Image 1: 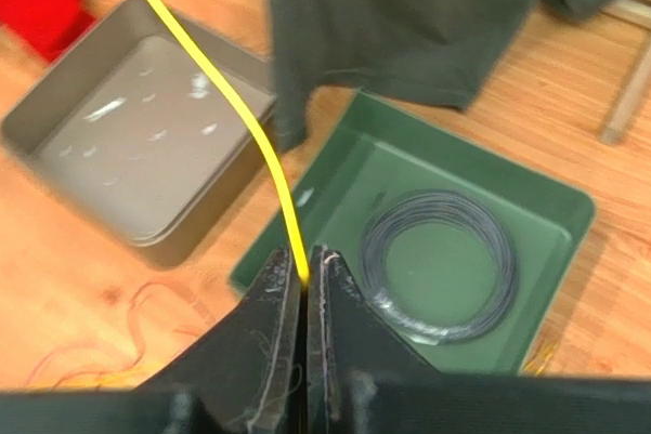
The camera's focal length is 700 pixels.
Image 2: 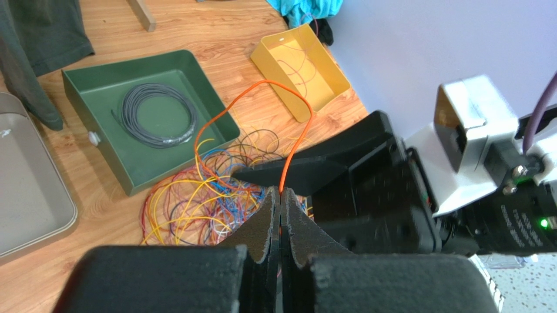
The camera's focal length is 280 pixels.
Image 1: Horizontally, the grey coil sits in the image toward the right.
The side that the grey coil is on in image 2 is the left.
